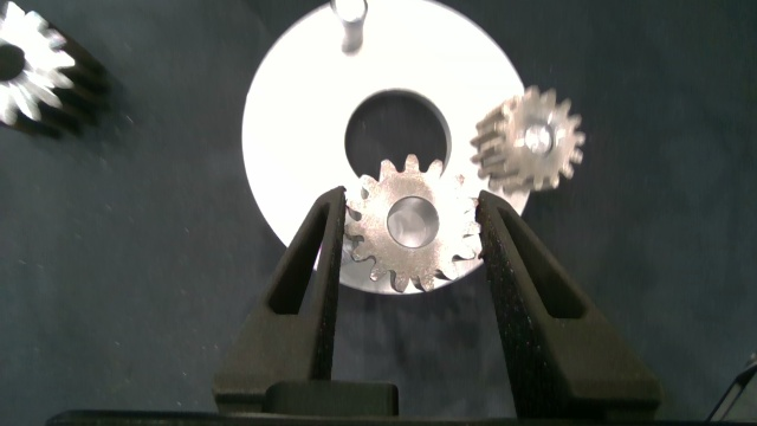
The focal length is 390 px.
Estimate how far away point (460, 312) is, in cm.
18.6
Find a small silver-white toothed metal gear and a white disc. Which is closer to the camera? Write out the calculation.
Small silver-white toothed metal gear: at (526, 142), depth ≈ 14.9 cm
White disc: at (427, 55), depth ≈ 17.5 cm
Comparison: 14.9 < 17.5
Closer: small silver-white toothed metal gear
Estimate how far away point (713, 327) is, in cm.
21.2
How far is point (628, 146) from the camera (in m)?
0.206
